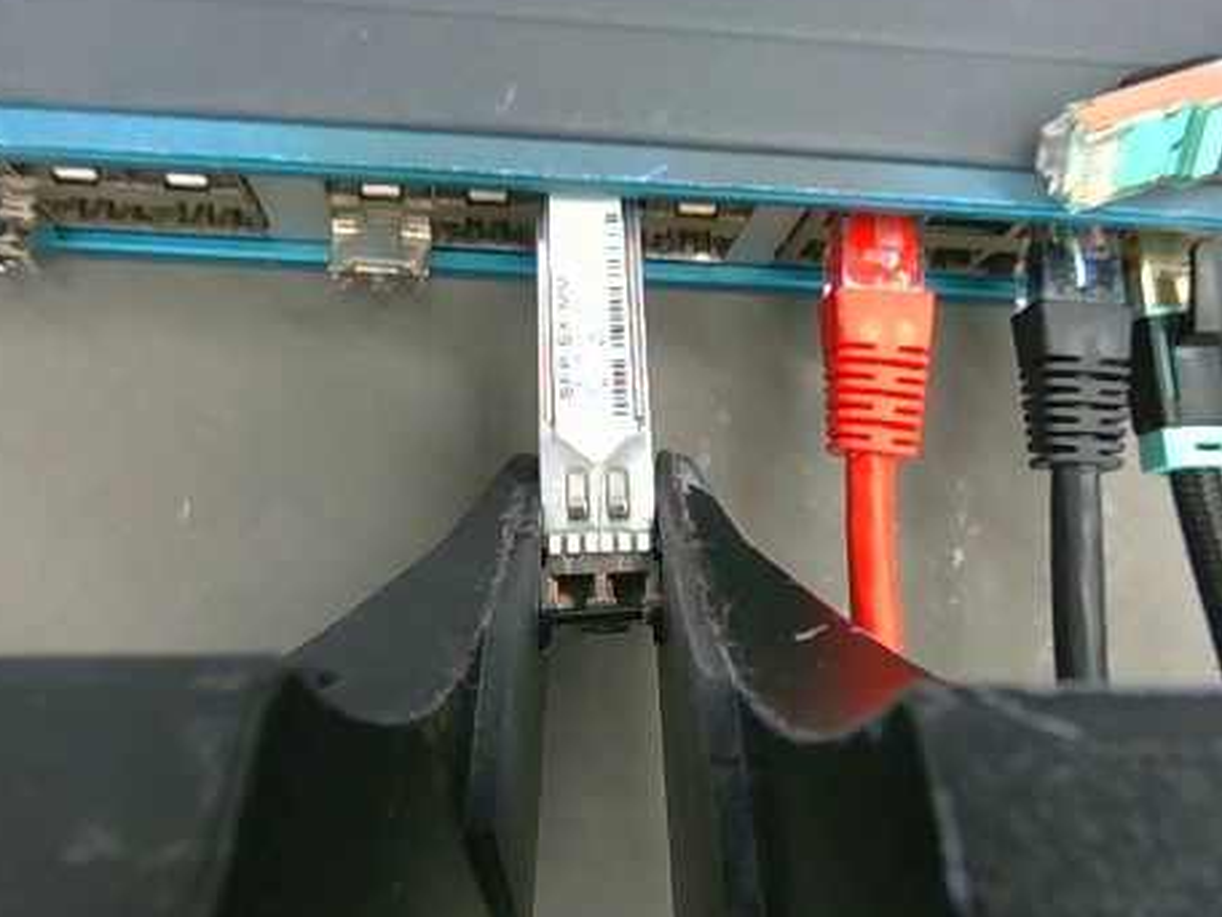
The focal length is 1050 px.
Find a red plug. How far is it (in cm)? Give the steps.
Location: (877, 307)
Opposite edges: (829, 433), (920, 433)
Span in the image = 920 − 829 = 91 px
Actual span ≈ 1.2 cm
Depth = focal length × actual span / span in the image = 1050 × 1.2 / 91 = 13.8 cm
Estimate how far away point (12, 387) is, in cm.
15.3
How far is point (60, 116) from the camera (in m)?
0.122
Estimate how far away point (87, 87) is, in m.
0.123
